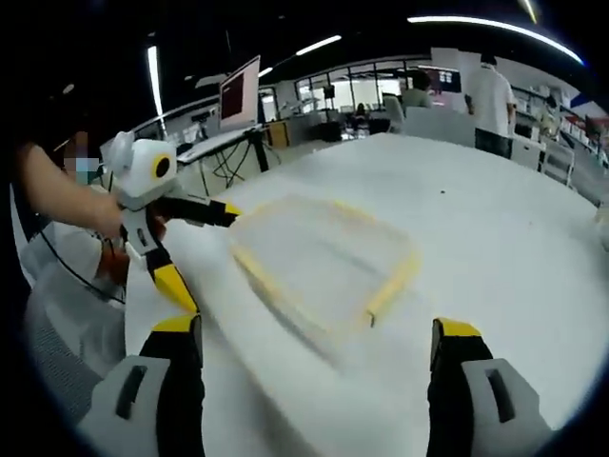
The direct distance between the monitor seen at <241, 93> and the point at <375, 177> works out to 21 inches.
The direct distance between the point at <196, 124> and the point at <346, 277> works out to 240 inches.
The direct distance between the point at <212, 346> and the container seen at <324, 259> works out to 7 inches.
